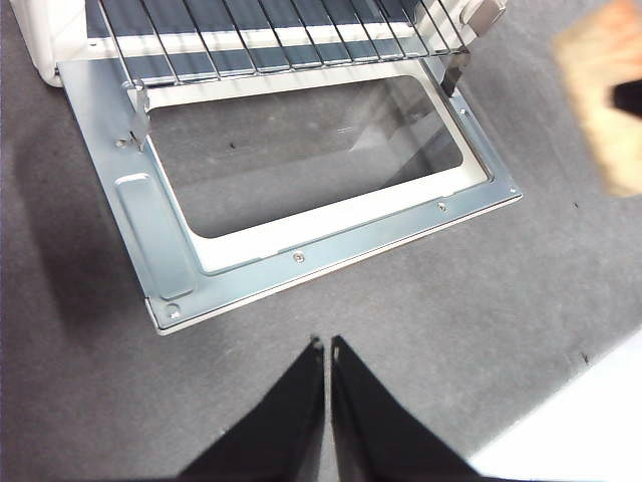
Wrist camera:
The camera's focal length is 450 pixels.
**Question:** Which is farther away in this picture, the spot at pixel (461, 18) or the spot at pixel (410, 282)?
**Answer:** the spot at pixel (461, 18)

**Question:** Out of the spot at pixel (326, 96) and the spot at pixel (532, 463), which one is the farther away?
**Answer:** the spot at pixel (326, 96)

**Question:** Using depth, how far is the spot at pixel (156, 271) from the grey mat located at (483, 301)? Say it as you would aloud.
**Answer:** twenty-five centimetres

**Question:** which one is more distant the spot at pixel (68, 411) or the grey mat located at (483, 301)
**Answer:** the grey mat located at (483, 301)

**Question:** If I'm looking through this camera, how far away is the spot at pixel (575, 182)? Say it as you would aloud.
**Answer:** forty-eight centimetres

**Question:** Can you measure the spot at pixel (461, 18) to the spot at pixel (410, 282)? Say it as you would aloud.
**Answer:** twenty-three centimetres

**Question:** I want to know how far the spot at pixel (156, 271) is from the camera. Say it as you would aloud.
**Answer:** twenty-three centimetres

